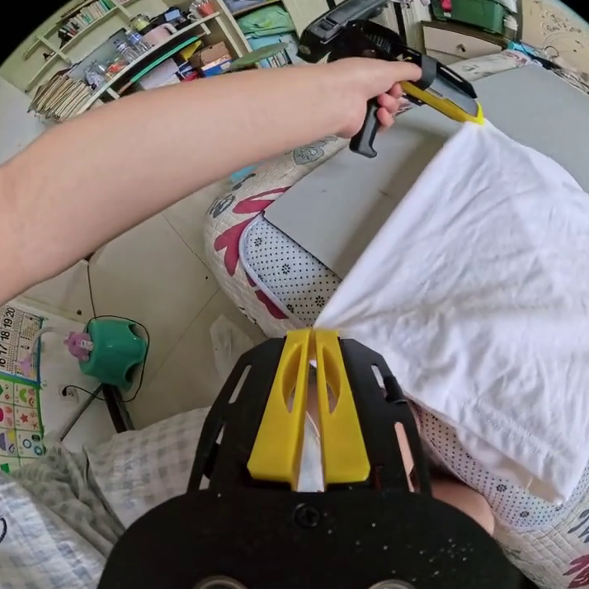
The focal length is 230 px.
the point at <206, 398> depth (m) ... 1.18
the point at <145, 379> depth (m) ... 1.35
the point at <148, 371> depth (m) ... 1.36
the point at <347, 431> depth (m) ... 0.06
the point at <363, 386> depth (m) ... 0.08
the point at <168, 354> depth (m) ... 1.36
